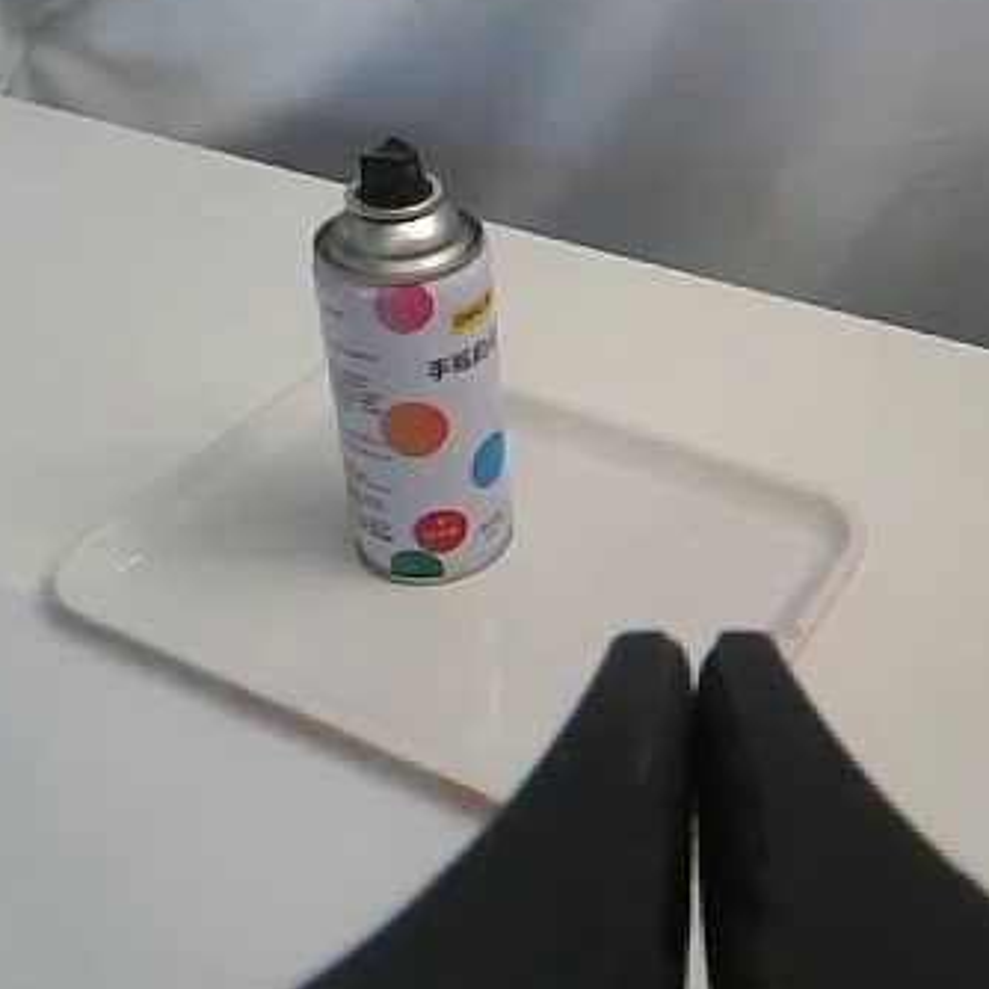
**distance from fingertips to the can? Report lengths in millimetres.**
360 mm.

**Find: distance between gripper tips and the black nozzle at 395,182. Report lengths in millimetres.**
372 mm.

